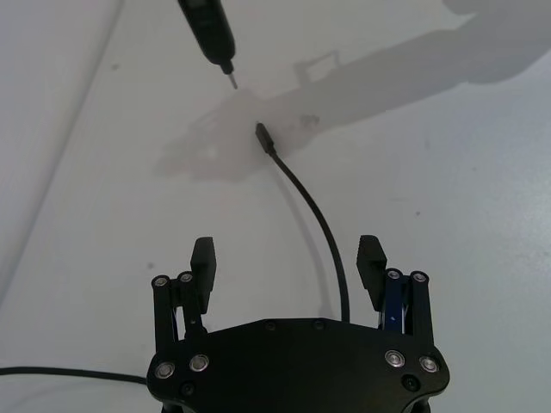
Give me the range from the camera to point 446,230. Roughly 22.4 centimeters.
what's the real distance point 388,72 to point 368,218 Straight line: 14.6 centimeters.
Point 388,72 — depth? Looks like 30.1 centimeters.
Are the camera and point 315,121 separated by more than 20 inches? no
